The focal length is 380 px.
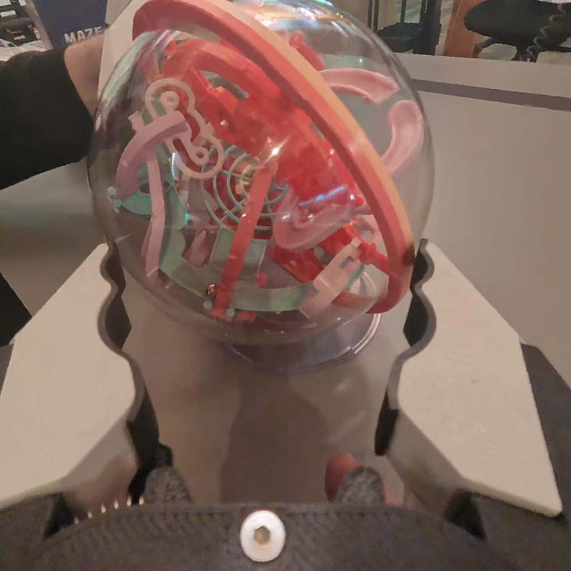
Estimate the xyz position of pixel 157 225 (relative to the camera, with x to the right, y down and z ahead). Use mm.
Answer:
(-46, -22, 133)

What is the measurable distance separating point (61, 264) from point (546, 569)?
356mm

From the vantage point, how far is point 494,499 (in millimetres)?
61

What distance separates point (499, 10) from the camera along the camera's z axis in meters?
1.72

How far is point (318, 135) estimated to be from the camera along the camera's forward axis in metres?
0.11

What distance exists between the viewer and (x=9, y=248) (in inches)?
13.68

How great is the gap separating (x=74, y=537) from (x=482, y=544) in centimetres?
5.3

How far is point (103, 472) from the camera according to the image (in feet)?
0.21

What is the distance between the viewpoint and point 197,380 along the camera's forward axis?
0.735 ft

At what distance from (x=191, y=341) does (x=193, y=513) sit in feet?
0.66

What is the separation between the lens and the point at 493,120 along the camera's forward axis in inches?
18.07

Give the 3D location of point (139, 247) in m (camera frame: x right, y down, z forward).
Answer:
(-0.056, -0.015, 0.141)

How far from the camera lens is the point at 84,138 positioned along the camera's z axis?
1.077 ft

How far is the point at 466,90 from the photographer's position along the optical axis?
21.32 inches

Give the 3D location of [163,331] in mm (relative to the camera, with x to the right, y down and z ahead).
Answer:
(-83, 30, 254)

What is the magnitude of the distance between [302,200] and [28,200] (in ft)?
1.40
